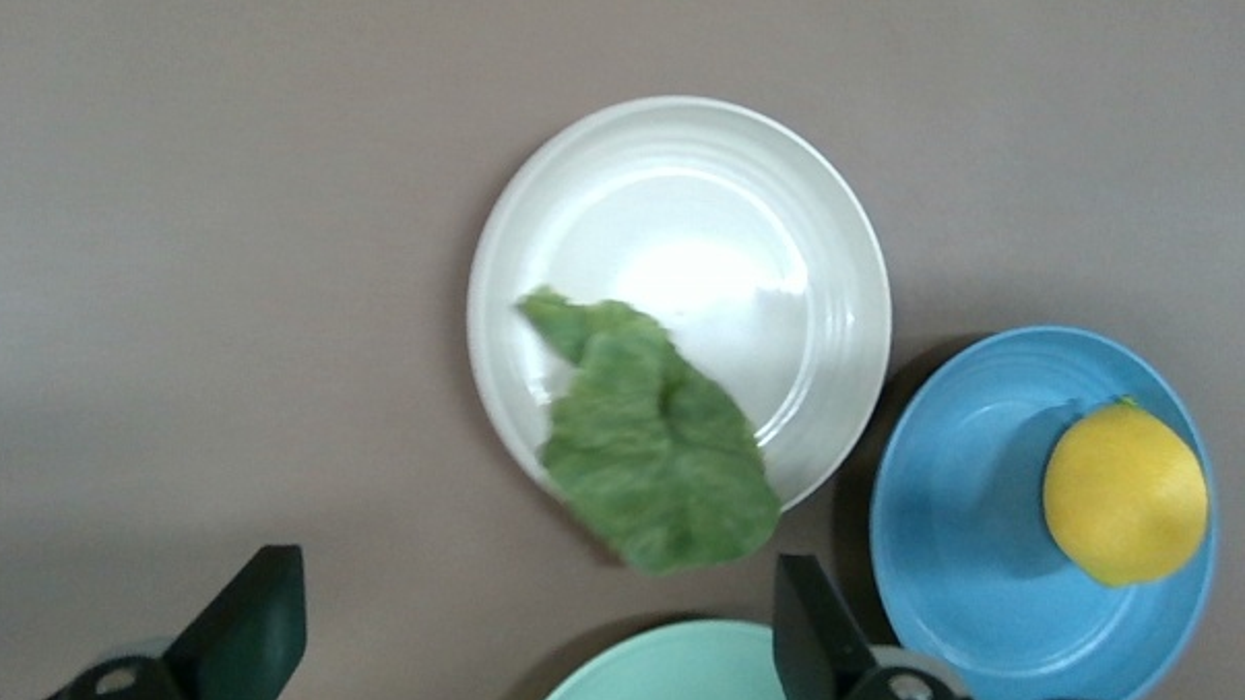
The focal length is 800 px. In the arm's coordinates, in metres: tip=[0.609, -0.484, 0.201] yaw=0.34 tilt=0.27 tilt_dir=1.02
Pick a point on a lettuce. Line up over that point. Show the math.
Lettuce: pixel (651, 453)
Where the gripper would land: (476, 465)
Gap right in the picture ≈ 0.074 m
Gap up in the picture ≈ 0.005 m
Picture right, in the arm's axes = (cos(yaw), sin(yaw)) = (cos(0.34), sin(0.34)) = (0.943, 0.333)
Picture up, in the arm's axes = (-sin(yaw), cos(yaw)) = (-0.333, 0.943)
Move = gap right * picture right + gap up * picture up = 0.074 * (0.943, 0.333) + 0.005 * (-0.333, 0.943) = (0.068, 0.029) m
Target = tip + move = (0.609, -0.484) + (0.068, 0.029) = (0.677, -0.455) m
Distance to move = sqrt(0.068^2 + 0.029^2) = 0.074 m
Lined up already (within 0.02 m)? 0.074 >= 0.02, so no
